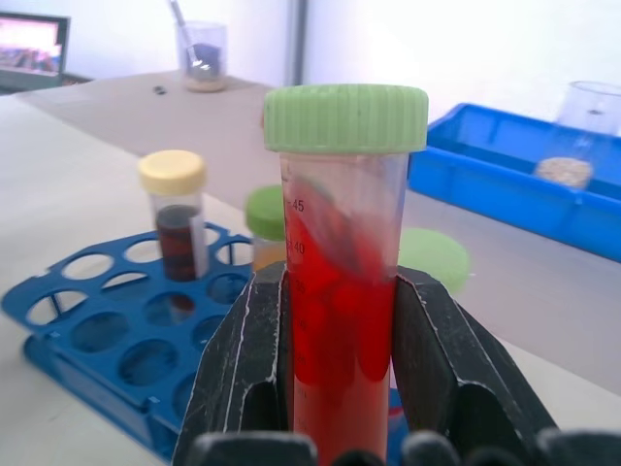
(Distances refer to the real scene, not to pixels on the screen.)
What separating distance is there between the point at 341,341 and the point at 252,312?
2.2 centimetres

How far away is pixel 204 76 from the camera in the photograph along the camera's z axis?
72.1 cm

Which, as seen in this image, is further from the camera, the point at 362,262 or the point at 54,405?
the point at 54,405

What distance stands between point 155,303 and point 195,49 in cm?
60.8

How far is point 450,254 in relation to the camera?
157mm

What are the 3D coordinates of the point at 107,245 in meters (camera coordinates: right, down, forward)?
(-0.136, 0.008, 0.259)

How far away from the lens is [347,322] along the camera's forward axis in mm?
80

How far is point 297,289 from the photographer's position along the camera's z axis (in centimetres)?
8.3

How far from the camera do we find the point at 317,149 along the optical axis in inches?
2.72

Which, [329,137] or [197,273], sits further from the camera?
[197,273]

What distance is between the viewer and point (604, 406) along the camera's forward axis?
22.6 centimetres

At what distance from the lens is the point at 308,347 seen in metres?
0.085

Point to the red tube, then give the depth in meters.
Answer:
(342,292), 0.078 meters

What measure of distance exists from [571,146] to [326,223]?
0.475 m

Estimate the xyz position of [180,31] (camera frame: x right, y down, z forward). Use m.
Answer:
(-0.228, -0.367, 0.688)

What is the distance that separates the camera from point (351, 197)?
72 millimetres

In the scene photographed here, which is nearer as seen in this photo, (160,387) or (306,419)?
(306,419)
